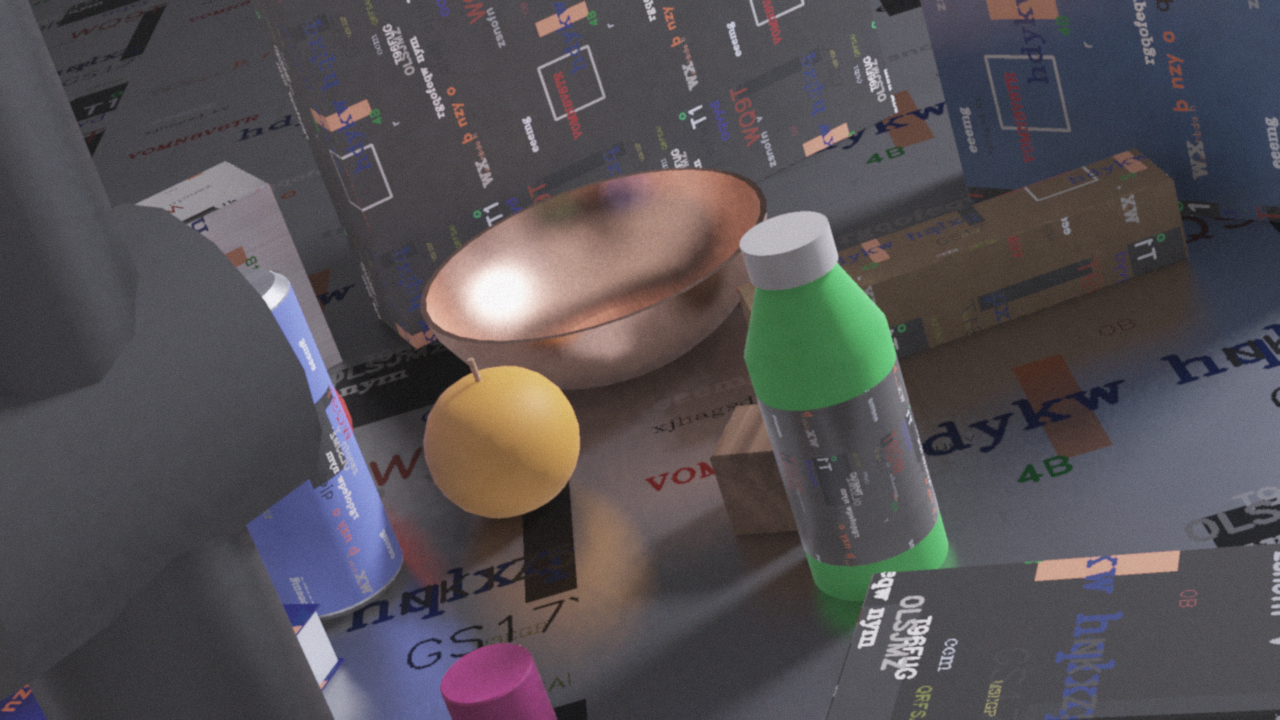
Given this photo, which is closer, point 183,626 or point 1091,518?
point 183,626

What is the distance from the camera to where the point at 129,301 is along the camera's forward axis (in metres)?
0.53

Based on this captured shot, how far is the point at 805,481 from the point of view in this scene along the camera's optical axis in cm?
69.8

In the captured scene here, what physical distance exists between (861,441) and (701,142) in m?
0.39

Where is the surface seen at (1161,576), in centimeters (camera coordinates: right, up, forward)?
(14.0, -5.8, 55.6)

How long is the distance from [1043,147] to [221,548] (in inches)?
19.54

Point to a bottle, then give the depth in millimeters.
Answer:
(836, 411), 680 millimeters

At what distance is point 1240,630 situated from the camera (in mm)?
526

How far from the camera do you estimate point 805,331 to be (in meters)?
0.67

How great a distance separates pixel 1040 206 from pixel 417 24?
30.5 cm

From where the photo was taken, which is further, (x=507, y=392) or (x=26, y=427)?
(x=507, y=392)

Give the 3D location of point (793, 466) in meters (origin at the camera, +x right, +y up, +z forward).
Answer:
(0.052, -0.036, 0.698)

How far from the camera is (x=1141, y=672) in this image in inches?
20.61

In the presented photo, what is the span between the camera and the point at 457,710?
65.0 centimetres

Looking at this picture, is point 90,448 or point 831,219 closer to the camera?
point 90,448

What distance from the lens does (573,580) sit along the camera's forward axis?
784 millimetres

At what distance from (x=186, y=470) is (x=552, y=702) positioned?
8.92 inches

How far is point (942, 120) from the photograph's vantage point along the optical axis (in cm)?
106.9
